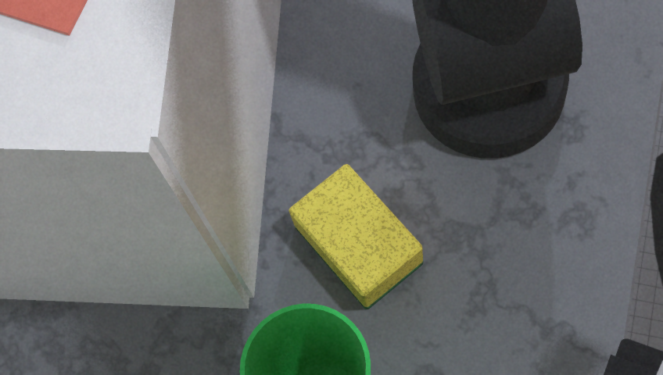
Prompt: Tell me how far into the scene the sponge at (356, 236) sits, measured from the camera. Roughly is fine. Don't use digits.
Response: Eighty centimetres.

Prompt: Tell me which of pixel (200, 230) and pixel (260, 114) is more distant from the lens.
Response: Pixel (260, 114).

Prompt: Pixel (70, 301) is how far from the camera? Roughly is fine. Don't use digits.
Response: Eighty-five centimetres.

